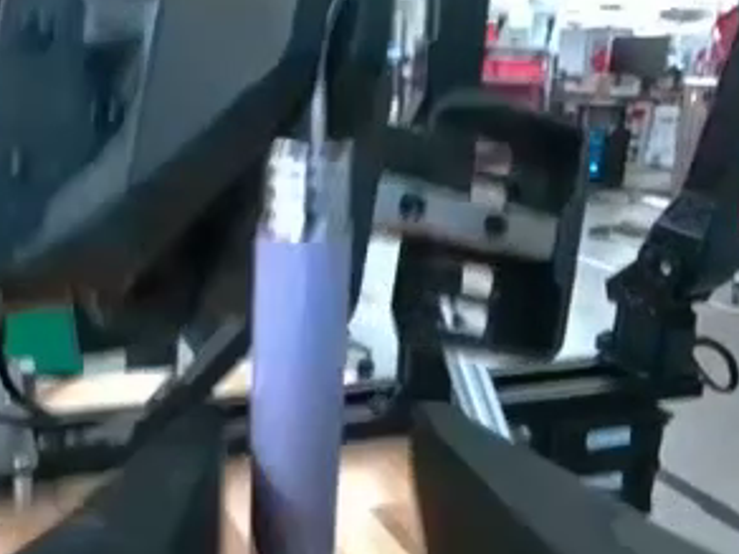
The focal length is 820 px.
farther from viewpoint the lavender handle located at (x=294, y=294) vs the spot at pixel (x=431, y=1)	the spot at pixel (x=431, y=1)
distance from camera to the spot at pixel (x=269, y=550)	9.9 centimeters
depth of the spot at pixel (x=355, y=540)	49.8 centimeters
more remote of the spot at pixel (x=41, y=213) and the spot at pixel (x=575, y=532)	the spot at pixel (x=41, y=213)
